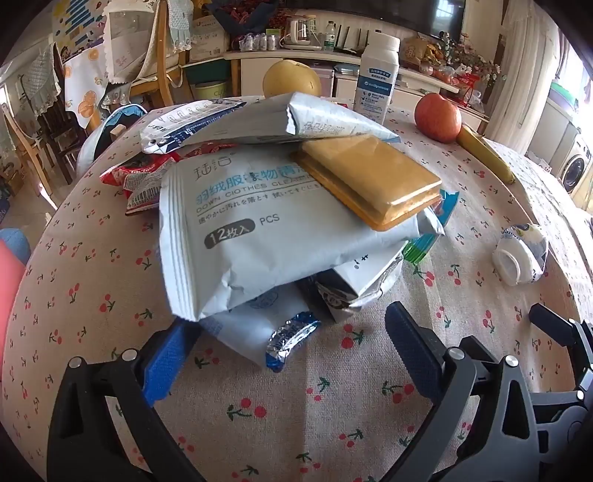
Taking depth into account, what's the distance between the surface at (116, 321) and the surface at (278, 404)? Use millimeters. approx. 109 mm
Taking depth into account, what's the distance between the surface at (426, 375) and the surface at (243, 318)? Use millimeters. approx. 78 mm
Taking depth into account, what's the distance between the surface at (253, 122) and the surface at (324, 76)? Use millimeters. approx. 1263 mm
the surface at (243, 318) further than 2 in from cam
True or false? true
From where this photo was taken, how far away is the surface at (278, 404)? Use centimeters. approx. 8.8 cm
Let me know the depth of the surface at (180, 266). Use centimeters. approx. 7.1 cm
